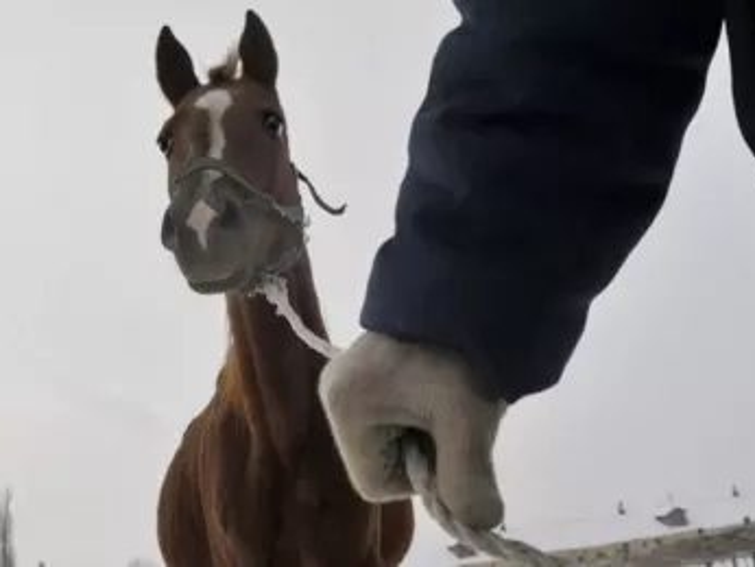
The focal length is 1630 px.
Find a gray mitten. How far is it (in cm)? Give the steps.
Position in the image: (422, 406)
Edge pixels: (339, 356), (502, 507)
Apparent span = √((502 − 339)² + (507 − 356)²) = 222 px
Physical span ≈ 13.0 cm
Distance = focal length × physical span ÷ apparent span = 1630 × 13.0 ÷ 222 = 95.5 cm
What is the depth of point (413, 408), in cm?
95.1
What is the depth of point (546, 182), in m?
0.97
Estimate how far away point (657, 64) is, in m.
1.00
